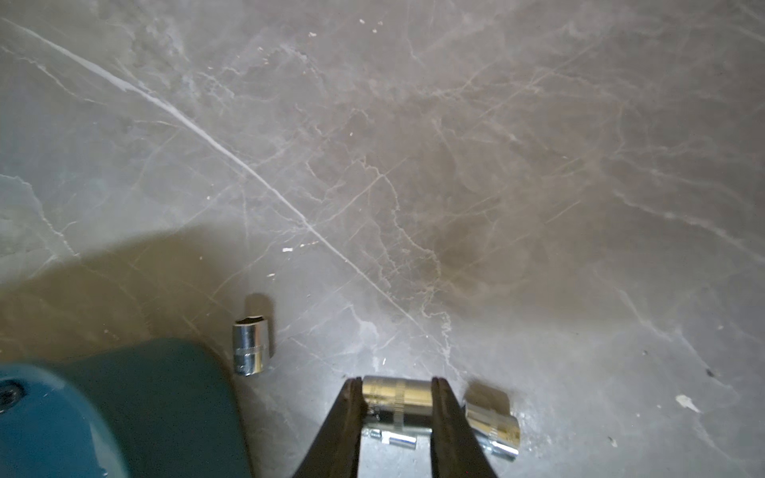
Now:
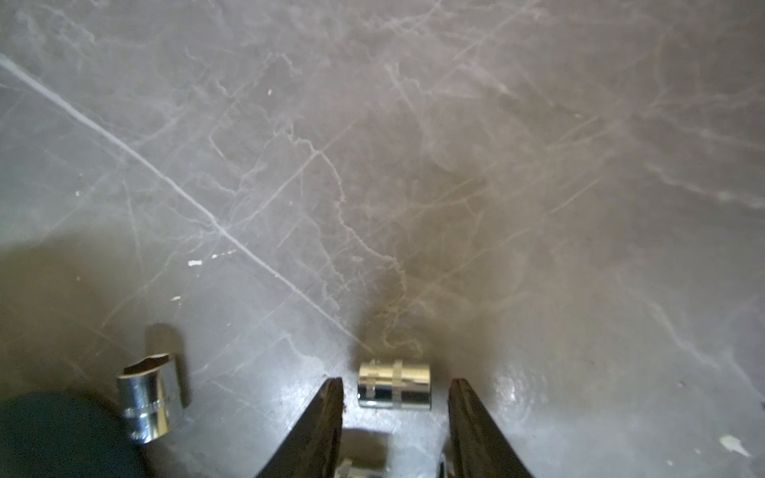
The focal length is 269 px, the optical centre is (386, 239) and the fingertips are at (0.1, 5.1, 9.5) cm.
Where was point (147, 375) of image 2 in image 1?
[251, 326]
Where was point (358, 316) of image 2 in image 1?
[404, 293]
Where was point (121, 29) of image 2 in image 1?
[253, 90]
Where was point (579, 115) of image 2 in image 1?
[565, 156]
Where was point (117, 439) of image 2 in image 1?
[220, 377]
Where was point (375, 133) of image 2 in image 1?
[422, 164]
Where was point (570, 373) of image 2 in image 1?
[560, 341]
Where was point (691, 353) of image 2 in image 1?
[651, 329]
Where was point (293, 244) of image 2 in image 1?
[360, 239]
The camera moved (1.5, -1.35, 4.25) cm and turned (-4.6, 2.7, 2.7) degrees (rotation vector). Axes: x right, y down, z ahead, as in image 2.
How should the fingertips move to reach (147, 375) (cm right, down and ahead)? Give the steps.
Same point in image 1: (251, 326)
Lens distortion: small
With the camera's turn undone = (251, 326) rotated by (4.6, -2.7, -2.7) degrees = (242, 311)
Parallax in x = 242 − 147 = 95 px
Pixels from centre = 242 − 386 = -144 px
Depth = (focal length × move right − pixels from centre × move ahead) ÷ parallax = (269 × 1.5 − (-144) × 4.25) ÷ 95 = (403.5 − (-612)) ÷ 95 = 1015.5 ÷ 95 = 10.7 cm
Right of the camera ≈ -9.6 cm
Down from the camera ≈ 5.0 cm
Offset = (right, down, depth) − fingertips = (-9.6, 5.0, 10.7) − (0.1, 5.1, 9.5) = (-9.7, -0.1, 1.2) cm
Would the fingertips close on that exact spot? no
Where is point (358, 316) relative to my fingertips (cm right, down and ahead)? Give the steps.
Same point in image 1: (404, 293)
Lens distortion: small
With the camera's turn undone = (404, 293) rotated by (4.6, -2.7, -2.7) degrees = (393, 270)
Parallax in y = 270 − 316 = -46 px
Pixels from centre = 270 − 239 = 31 px
Depth = (focal length × move down − pixels from centre × move ahead) ÷ parallax = (269 × (-1.35) − 31 × 4.25) ÷ (-46) = (-363.15 − 131.75) ÷ (-46) = -494.9 ÷ (-46) = 10.8 cm
Right of the camera ≈ -1.1 cm
Down from the camera ≈ 2.9 cm
Offset = (right, down, depth) − fingertips = (-1.1, 2.9, 10.8) − (0.1, 5.1, 9.5) = (-1.2, -2.2, 1.3) cm
Would the fingertips close on that exact spot? no
